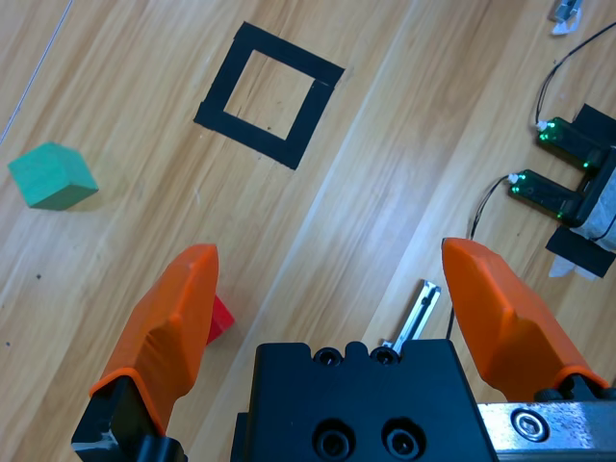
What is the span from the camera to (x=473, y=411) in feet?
0.22

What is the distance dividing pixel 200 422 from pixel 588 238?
1.216 feet

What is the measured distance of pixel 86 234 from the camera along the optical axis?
34.1 centimetres

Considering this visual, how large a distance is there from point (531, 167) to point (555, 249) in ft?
0.24

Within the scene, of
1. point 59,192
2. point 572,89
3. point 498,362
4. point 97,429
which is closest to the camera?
point 97,429

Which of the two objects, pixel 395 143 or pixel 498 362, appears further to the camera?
pixel 395 143

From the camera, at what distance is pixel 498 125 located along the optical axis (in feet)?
1.09

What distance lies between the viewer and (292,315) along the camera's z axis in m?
0.33

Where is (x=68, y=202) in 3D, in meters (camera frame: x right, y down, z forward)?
(-0.210, -0.028, 0.331)

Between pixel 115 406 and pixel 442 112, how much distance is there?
1.103 feet

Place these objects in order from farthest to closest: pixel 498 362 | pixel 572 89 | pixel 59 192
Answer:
pixel 572 89, pixel 59 192, pixel 498 362

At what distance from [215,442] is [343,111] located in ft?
1.03

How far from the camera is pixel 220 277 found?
0.34m

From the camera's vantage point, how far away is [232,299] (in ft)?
1.10

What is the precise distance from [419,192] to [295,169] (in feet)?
0.36

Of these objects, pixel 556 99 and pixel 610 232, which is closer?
pixel 610 232

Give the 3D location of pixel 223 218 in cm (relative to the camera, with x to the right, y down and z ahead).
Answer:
(-7.4, -1.3, 33.7)

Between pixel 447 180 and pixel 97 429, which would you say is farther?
pixel 447 180

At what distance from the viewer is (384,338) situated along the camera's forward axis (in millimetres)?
330

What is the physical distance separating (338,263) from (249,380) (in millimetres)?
130

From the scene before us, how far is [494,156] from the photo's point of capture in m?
0.33

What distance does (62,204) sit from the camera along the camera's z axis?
329 millimetres

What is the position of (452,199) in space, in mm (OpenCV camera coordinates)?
(128, -30, 332)
